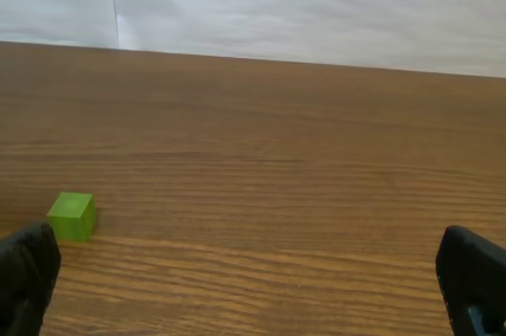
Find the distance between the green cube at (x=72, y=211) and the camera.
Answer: 305 millimetres, roughly.
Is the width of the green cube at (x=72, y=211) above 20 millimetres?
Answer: yep
